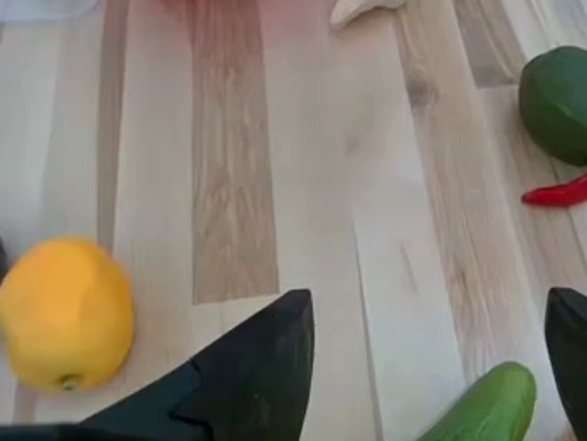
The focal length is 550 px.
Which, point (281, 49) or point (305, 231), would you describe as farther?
point (281, 49)

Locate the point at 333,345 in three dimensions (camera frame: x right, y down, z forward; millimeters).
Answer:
(21, 63, 278)

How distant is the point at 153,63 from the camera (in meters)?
0.37

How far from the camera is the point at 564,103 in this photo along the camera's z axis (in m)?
0.27

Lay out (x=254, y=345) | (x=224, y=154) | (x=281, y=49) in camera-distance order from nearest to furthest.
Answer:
(x=254, y=345)
(x=224, y=154)
(x=281, y=49)

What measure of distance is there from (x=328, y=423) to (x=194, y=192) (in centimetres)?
15.0

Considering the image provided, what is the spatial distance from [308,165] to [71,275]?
0.14 metres

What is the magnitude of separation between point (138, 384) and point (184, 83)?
18.6cm

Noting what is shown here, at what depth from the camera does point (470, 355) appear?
0.26 metres

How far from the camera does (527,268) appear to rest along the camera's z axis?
10.91 inches

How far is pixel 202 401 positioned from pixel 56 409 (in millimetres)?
254

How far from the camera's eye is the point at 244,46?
37.1 cm

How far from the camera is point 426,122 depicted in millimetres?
326

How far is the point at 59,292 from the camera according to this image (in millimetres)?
259

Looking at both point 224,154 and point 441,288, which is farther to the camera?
point 224,154

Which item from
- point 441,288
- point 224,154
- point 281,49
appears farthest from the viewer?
point 281,49

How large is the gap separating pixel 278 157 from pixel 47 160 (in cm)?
13.8

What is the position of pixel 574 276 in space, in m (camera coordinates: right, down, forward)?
(0.149, 0.030, 0.271)

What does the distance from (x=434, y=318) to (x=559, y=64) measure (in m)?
0.15

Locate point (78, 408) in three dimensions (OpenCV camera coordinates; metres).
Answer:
(-0.103, 0.092, 0.286)

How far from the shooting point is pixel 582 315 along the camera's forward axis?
85mm

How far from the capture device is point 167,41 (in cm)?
38.1
